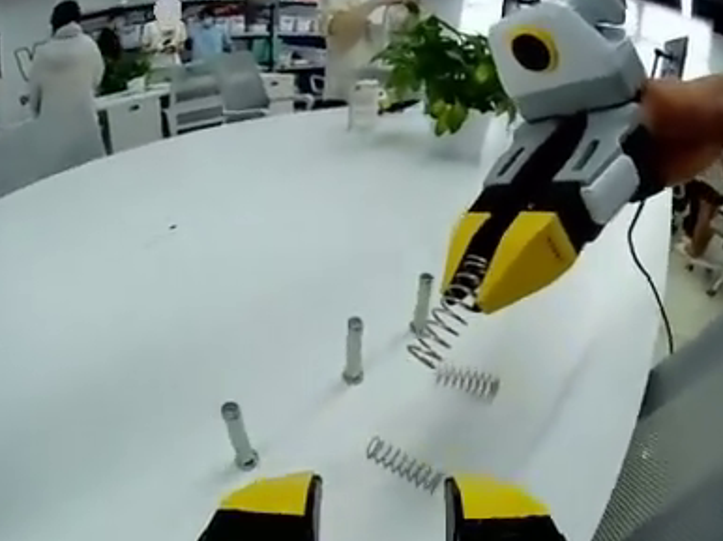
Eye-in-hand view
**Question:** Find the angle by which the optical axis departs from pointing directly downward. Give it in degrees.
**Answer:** 58

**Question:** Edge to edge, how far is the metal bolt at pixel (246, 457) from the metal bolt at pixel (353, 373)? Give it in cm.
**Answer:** 9.5

